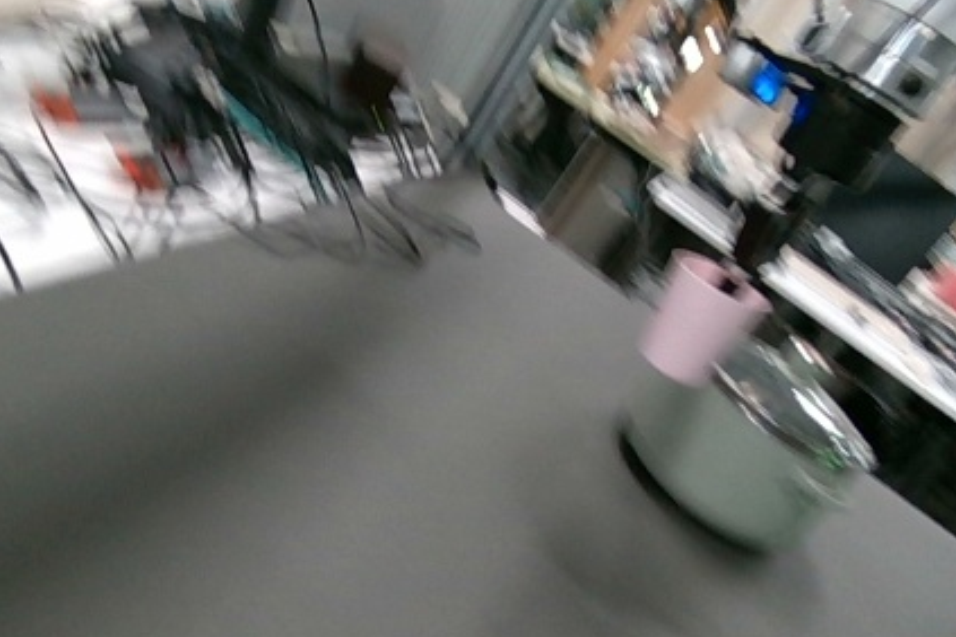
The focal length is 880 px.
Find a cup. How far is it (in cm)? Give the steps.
Position in the image: (701, 317)
Edges: (656, 367), (734, 267)
Size in pixels = √((734 - 656)² + (367 - 267)²) = 127 px
True size ≈ 9.4 cm
Depth = focal length × true size / size in pixels = 880 × 9.4 / 127 = 65.1 cm
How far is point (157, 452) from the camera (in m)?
0.585
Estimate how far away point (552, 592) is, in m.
0.706
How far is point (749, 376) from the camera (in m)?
0.908
